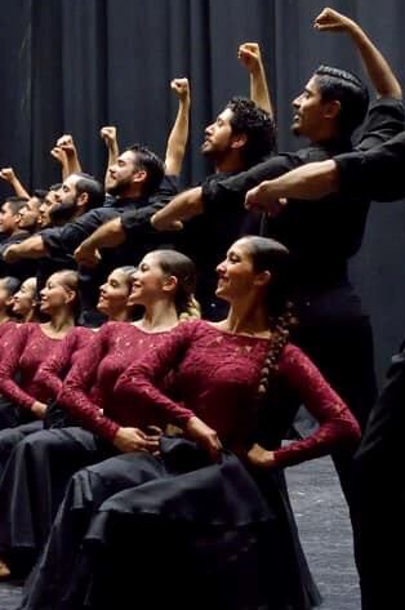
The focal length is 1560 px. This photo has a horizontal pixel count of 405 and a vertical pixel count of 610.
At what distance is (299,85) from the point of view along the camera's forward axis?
29.3 ft

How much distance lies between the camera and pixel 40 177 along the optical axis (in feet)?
31.8

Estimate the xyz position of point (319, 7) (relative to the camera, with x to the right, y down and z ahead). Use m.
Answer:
(0.67, -1.71, 8.88)

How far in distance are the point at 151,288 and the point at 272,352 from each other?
64 cm

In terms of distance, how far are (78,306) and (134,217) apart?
53 cm

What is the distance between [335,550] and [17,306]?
62.5 inches

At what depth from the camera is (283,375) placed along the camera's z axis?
3743 millimetres

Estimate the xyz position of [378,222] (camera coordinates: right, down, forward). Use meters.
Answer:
(0.98, -0.46, 8.63)

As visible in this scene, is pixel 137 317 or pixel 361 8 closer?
pixel 137 317

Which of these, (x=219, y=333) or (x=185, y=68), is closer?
(x=219, y=333)

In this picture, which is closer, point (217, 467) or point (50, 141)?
point (217, 467)

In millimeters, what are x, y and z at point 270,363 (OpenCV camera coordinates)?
(162, 139, 3732)

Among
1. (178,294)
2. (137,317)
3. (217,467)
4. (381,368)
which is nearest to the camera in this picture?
(217,467)

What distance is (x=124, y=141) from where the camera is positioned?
369 inches

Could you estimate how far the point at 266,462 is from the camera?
370cm

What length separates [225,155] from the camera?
434 centimetres

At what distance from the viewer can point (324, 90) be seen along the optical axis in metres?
3.88

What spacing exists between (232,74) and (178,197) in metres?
4.87

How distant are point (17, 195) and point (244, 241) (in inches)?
228

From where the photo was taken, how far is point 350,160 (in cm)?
316

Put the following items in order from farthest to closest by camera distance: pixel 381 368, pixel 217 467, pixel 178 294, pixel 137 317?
pixel 381 368 → pixel 137 317 → pixel 178 294 → pixel 217 467

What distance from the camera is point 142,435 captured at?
3876mm

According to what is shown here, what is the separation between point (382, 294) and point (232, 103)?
171 inches
